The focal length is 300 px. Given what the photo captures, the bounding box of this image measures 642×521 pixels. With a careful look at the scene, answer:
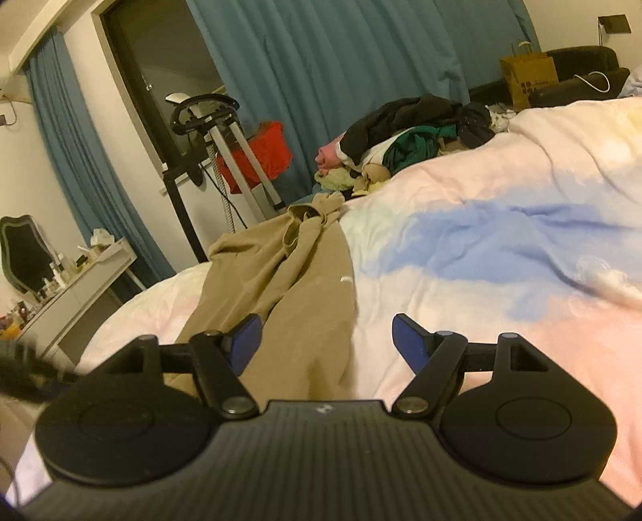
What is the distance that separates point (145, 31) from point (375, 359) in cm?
218.1

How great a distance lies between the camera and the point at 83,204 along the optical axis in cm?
145.8

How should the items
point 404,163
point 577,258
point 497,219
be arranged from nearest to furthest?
point 577,258
point 497,219
point 404,163

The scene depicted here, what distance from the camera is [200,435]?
47mm

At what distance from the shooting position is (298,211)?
0.45 meters

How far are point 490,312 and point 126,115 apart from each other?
198.4cm

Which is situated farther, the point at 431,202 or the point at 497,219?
the point at 431,202

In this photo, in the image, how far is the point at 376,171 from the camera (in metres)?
1.05

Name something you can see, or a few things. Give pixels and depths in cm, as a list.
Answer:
- pastel duvet (501, 240): 25.9 cm
- tan shirt (297, 276): 35.9 cm

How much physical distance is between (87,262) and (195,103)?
114.4 centimetres

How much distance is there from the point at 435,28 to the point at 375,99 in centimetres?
51.6

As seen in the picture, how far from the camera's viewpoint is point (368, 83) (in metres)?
1.29

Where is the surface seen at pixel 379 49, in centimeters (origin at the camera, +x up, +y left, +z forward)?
(98.0, -26.3, 120.1)

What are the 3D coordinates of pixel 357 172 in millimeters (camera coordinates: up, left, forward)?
(305, -124, 1154)

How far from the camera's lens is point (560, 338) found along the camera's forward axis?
147 mm

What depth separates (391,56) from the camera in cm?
121.6

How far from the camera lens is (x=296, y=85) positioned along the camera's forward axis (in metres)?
1.28

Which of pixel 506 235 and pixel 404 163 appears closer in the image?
pixel 506 235
